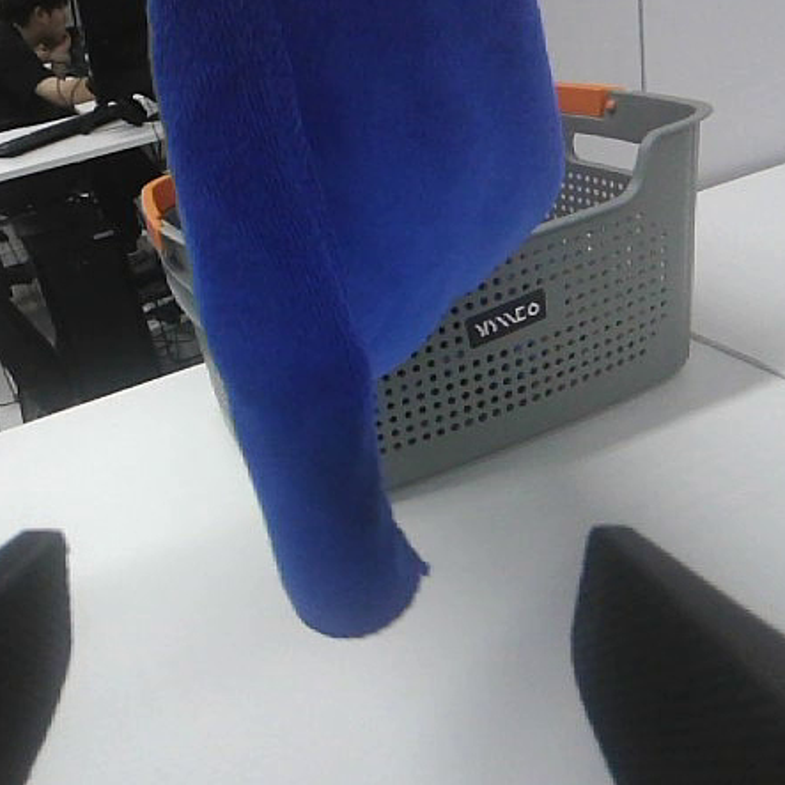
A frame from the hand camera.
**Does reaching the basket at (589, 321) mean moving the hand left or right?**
right

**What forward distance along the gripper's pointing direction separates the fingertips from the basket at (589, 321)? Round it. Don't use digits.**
thirty-eight centimetres

